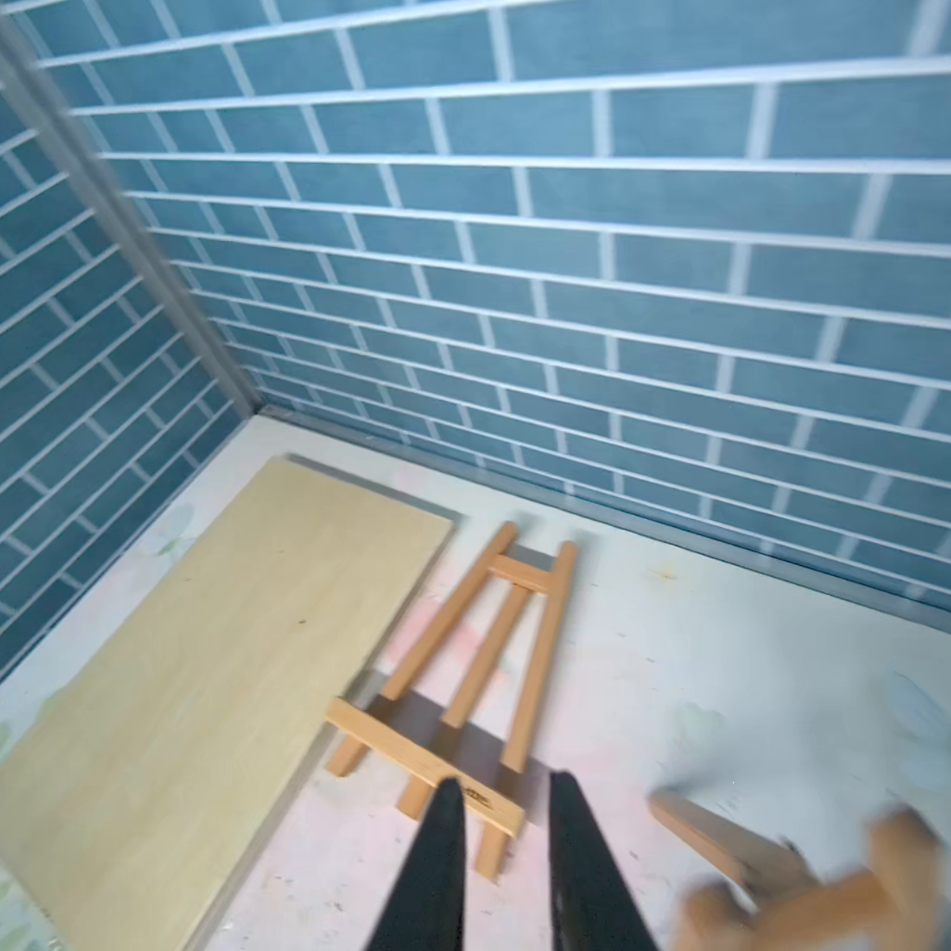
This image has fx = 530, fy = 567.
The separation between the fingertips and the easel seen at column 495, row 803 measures 356 millimetres.
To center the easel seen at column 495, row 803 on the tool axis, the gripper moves 1 millimetre right and 293 millimetres down.
